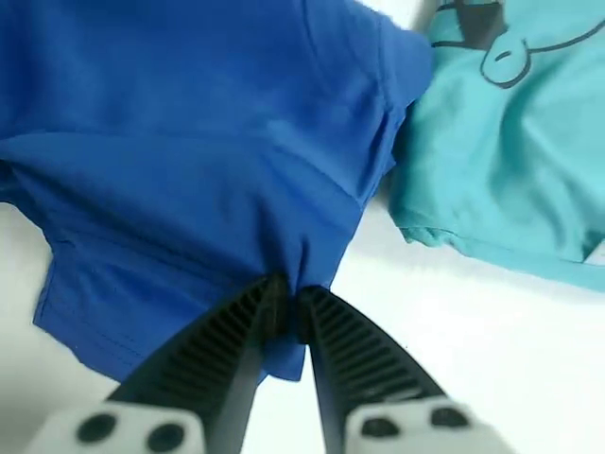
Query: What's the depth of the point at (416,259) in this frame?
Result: Roughly 22.4 cm.
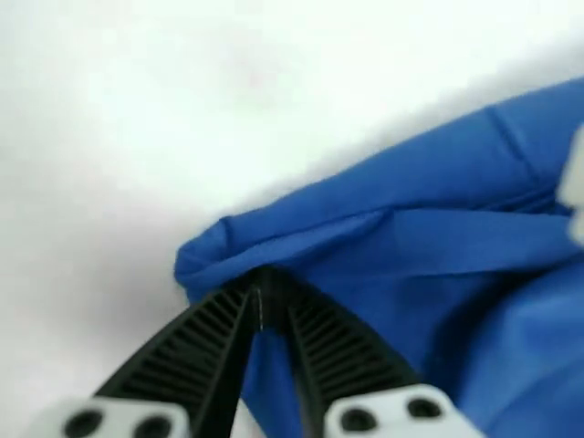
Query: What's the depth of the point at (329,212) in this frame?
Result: Roughly 11.6 cm.
